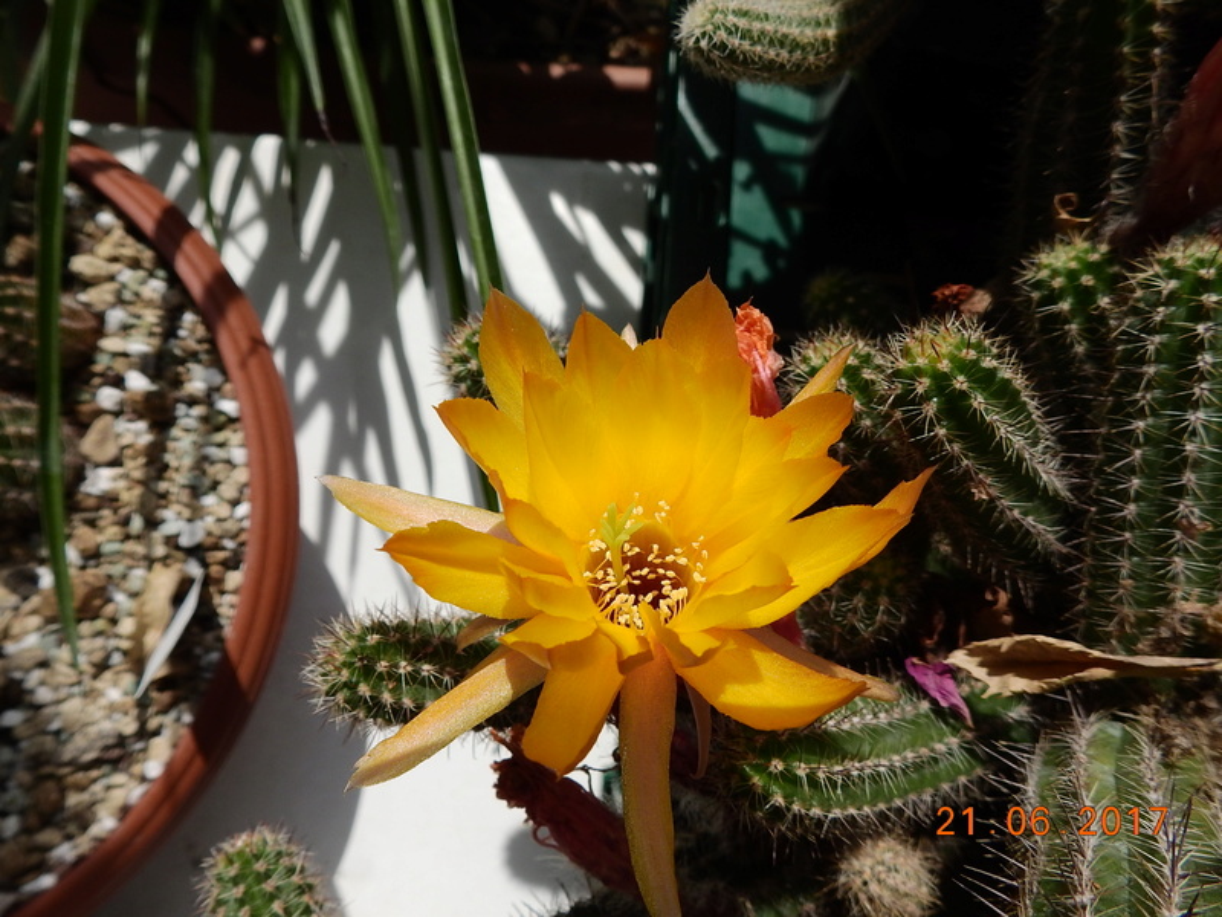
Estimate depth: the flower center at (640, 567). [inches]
Its depth is about 6.4 inches.
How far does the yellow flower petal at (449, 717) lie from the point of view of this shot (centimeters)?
Depth: 13.4 centimeters.
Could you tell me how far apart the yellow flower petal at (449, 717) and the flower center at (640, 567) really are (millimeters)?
About 41 millimeters.
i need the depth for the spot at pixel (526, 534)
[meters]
0.132 meters, roughly.
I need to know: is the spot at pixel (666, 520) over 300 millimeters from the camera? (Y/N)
N
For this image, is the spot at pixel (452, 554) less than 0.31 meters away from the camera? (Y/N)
Y
